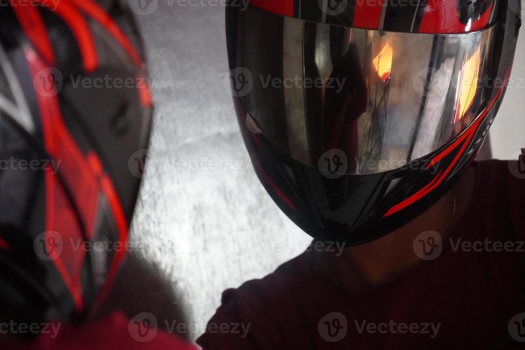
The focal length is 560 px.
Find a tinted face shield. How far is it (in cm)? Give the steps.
Position in the image: (357, 90)
Edges: (231, 81), (490, 96)
Apparent span = √((490 − 231)² + (96 − 81)²) = 259 px
Actual span ≈ 22.5 cm
Depth = focal length × actual span / apparent span = 560 × 22.5 / 259 = 48.6 cm
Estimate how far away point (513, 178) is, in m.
0.554
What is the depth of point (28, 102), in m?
0.522
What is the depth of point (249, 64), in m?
0.518
